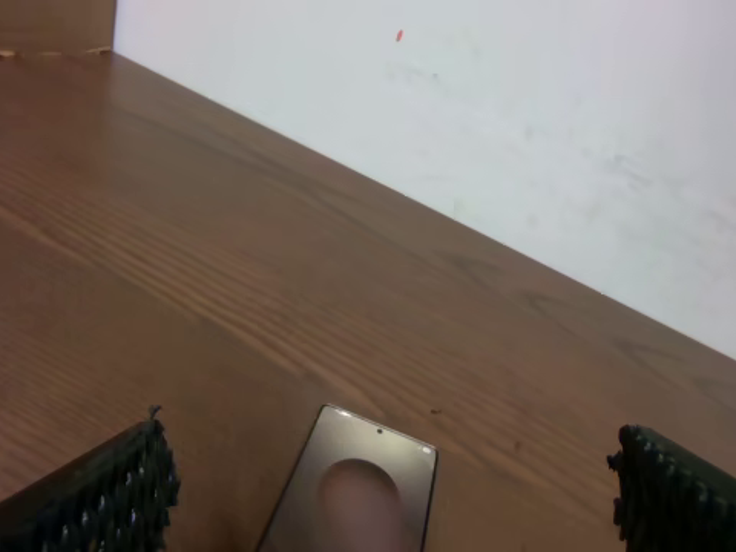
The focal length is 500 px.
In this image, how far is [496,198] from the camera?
1.945 feet

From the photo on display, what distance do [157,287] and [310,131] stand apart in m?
0.348

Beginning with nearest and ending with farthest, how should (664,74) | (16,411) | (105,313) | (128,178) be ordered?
(16,411), (105,313), (128,178), (664,74)

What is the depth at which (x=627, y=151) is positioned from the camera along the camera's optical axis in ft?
1.718

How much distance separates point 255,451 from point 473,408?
16.0cm

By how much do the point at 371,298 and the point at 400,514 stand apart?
192mm

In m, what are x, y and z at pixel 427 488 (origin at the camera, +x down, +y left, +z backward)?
(0.124, -0.035, -0.288)

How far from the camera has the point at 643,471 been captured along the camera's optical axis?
3.30 inches

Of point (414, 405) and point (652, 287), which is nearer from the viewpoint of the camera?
point (414, 405)

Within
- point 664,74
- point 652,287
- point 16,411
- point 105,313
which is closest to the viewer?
point 16,411

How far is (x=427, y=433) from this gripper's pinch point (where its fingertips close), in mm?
241

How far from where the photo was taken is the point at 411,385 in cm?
35.5

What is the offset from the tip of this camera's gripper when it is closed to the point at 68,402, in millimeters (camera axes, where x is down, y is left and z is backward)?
(30, 157, -167)

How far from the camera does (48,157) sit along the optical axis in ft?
1.404

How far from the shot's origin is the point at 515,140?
558 millimetres

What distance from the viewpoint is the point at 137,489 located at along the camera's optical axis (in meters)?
0.084

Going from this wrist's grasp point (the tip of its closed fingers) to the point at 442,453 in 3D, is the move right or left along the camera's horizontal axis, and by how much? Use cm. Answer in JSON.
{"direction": "right", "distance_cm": 4.1}

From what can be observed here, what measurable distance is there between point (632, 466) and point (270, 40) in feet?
2.049

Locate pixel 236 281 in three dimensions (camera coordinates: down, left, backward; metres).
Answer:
(0.004, 0.097, -0.382)

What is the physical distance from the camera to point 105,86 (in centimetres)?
57.7

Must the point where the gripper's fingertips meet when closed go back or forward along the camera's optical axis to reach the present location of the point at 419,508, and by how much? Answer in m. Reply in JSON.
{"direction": "forward", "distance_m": 0.181}

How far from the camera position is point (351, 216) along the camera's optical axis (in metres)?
0.530

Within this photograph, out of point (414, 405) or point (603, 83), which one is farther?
point (603, 83)

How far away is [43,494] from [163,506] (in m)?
0.028

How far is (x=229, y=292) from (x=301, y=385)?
0.095 metres

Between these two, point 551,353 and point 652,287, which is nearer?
point 551,353

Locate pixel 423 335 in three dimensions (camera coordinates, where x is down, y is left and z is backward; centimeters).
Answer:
(4.8, -4.7, -40.8)
